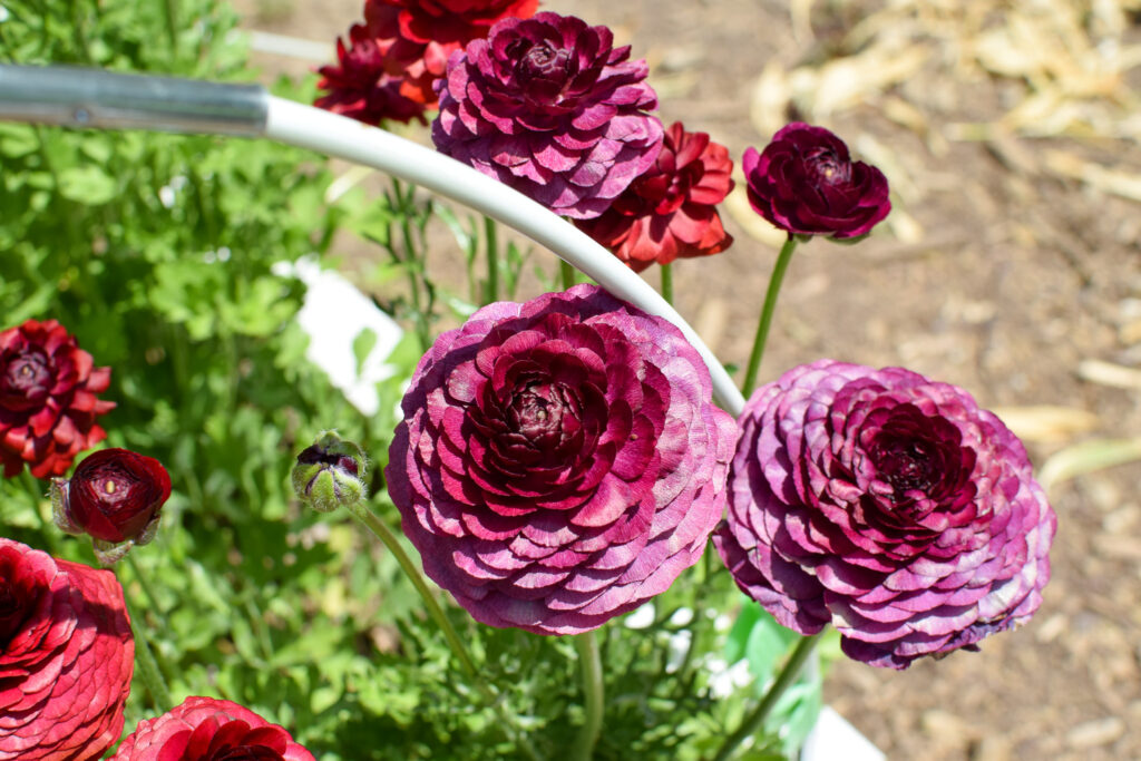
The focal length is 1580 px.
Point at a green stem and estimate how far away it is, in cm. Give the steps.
Position in the image: (768, 314)
Edge pixels: (745, 396), (790, 234)
Span in pixels = √((790 - 745)² + (396 - 234)²) = 168 px
Actual span ≈ 6.2 cm
Distance from the camera = focal length · actual span / span in pixels = 1580 · 6.2 / 168 = 58.3 cm
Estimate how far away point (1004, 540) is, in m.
0.51
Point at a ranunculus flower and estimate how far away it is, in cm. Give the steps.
Position in the image: (559, 460)
Edge pixels: (449, 589), (672, 327)
Span in pixels = √((672 - 449)² + (589 - 327)²) = 344 px
Actual span ≈ 9.9 cm
Distance from the camera = focal length · actual span / span in pixels = 1580 · 9.9 / 344 = 45.5 cm
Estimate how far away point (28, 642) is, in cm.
46.3
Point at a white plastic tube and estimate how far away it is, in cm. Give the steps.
Position in the image: (487, 203)
Edge pixels: (272, 97), (744, 401)
Span in pixels = √((744 - 272)² + (401 - 97)²) = 561 px
Actual span ≈ 16.1 cm
Distance from the camera = focal length · actual span / span in pixels = 1580 · 16.1 / 561 = 45.3 cm
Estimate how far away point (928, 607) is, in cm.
49.8
